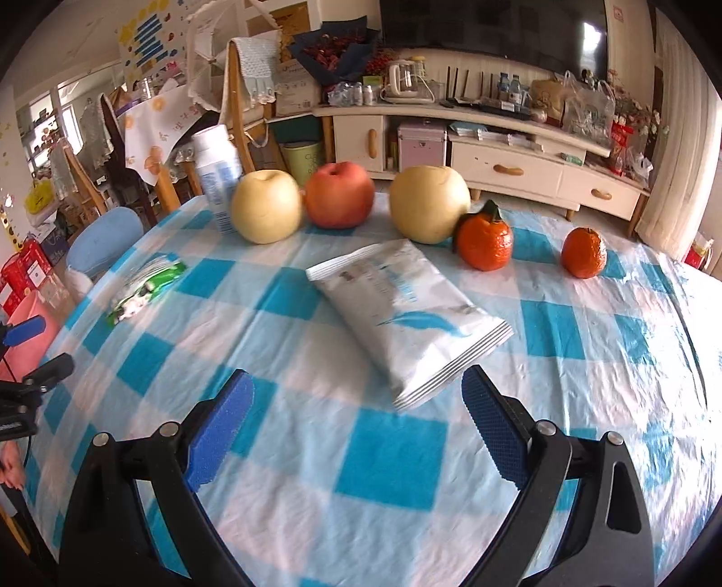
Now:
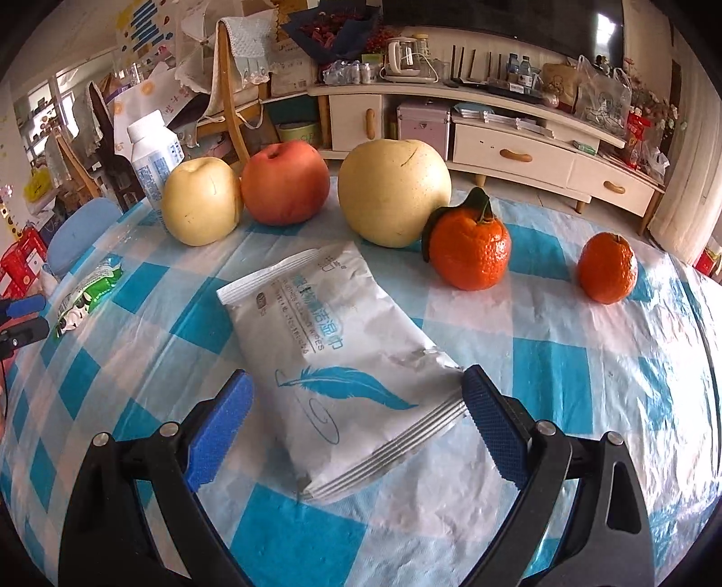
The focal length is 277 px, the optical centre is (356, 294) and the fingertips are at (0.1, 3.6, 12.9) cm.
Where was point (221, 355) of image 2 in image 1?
[313, 320]
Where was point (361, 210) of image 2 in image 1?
[409, 216]
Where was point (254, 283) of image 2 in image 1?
[337, 265]
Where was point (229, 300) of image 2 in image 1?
[318, 276]
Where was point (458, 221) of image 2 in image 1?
[478, 222]
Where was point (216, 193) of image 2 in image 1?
[286, 199]
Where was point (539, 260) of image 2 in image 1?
[532, 251]
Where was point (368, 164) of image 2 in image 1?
[415, 183]
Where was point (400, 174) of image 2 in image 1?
[439, 190]
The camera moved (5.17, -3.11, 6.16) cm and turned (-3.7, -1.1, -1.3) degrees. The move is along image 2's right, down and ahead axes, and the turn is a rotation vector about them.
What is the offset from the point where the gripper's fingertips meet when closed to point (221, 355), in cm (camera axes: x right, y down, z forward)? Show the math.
In image 1: (313, 320)
Lens distortion: too large to triangulate
Estimated depth ~ 15.1 cm
Right of the camera ~ -8.2 cm
Down from the camera ~ 3.7 cm
Offset = (right, down, depth) - fingertips = (-8.2, 3.7, 15.1) - (0.1, 3.6, 12.9) = (-8.3, 0.1, 2.2) cm
Between the fingers? no
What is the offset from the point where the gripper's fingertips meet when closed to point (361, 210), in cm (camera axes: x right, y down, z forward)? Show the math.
In image 1: (409, 216)
Lens distortion: small
Without the rotation = (409, 216) rotated by (3.7, 1.1, 1.3) degrees = (418, 197)
Parallax in x = 418 - 361 = 57 px
Pixels from centre = 418 - 356 = 62 px
Depth = (focal length * move right - pixels from centre * move ahead) / parallax = (277 * 5.17 - 62 * 6.16) / 57 = (1432.09 - 381.92) / 57 = 1050.17 / 57 = 18.4 cm
Right of the camera ~ 0.3 cm
Down from the camera ~ -5.8 cm
Offset = (right, down, depth) - fingertips = (0.3, -5.8, 18.4) - (0.1, 3.6, 12.9) = (0.2, -9.4, 5.5) cm
Between the fingers? no
